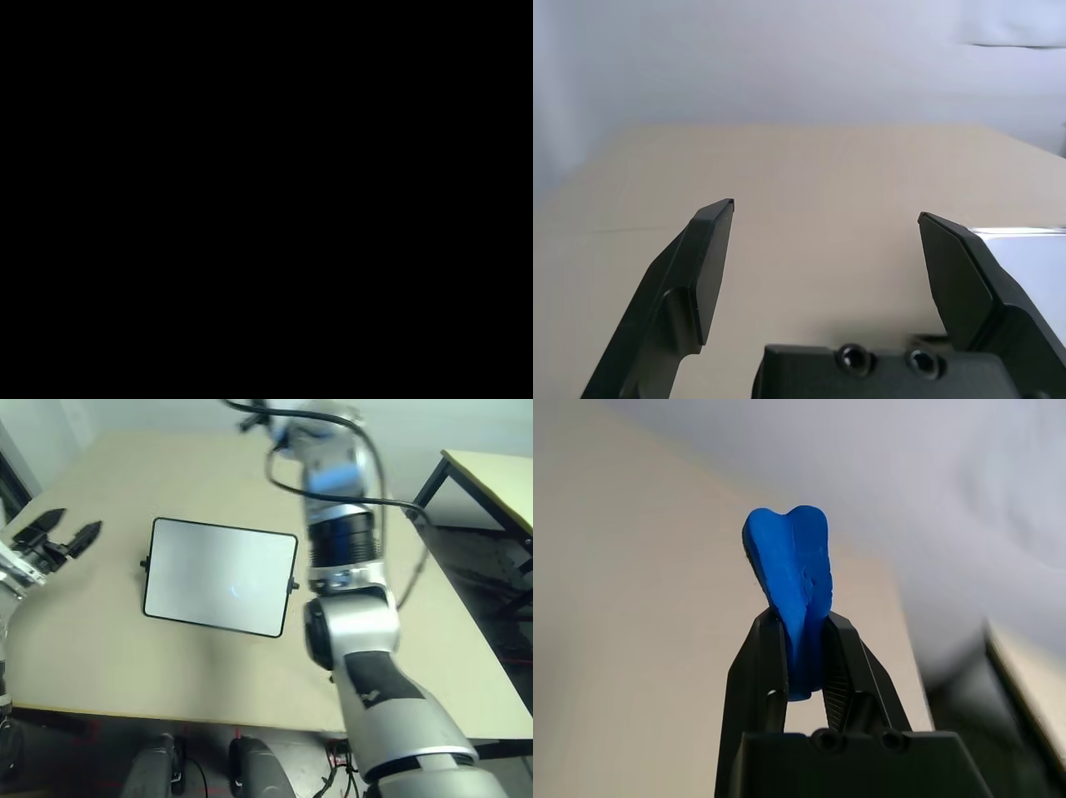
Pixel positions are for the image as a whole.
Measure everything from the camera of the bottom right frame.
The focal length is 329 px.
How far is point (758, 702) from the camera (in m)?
0.080
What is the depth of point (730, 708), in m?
0.082
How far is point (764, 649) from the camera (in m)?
0.098
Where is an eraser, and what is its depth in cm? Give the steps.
Pixel: (793, 577)
Edge pixels: (784, 514), (797, 700)
Size in pixels = sqrt((797 - 784)**2 + (700 - 514)**2) = 186 px
Real size ~ 7.0 cm
Distance from the camera = focal length * real size / size in pixels = 329 * 7.0 / 186 = 12.4 cm
